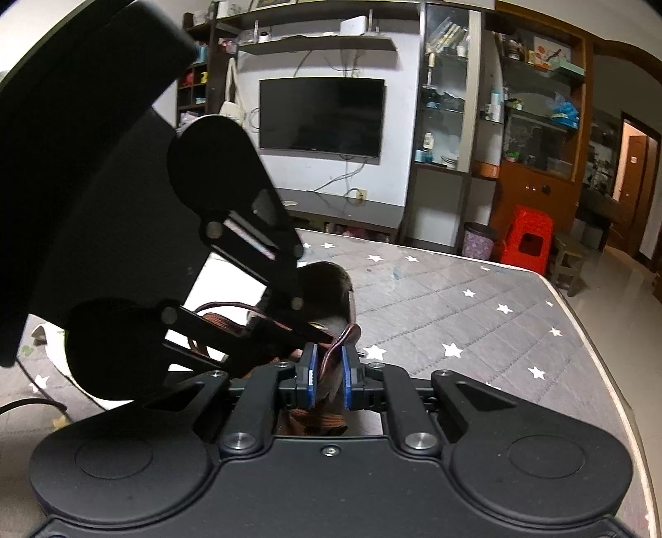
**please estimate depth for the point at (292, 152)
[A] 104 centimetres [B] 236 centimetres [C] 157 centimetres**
[B]

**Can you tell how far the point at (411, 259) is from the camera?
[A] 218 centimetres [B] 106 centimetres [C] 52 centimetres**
[C]

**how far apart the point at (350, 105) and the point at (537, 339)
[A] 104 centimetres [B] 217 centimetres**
[B]

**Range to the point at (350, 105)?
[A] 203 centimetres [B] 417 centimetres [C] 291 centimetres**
[A]

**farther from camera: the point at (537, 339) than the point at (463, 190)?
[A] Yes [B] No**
[B]

